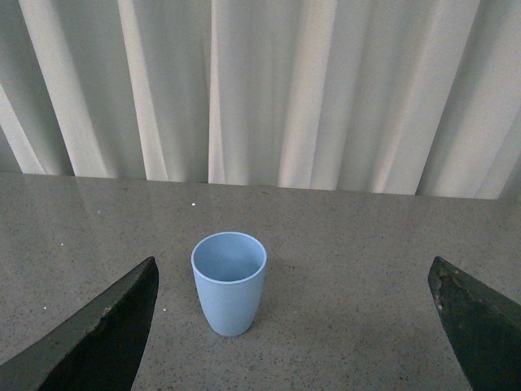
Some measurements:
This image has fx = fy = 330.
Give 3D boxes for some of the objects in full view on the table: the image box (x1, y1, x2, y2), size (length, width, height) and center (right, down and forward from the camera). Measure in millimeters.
light blue cup: [191, 232, 267, 336], [80, 78, 103], [-34, 108, 372] mm

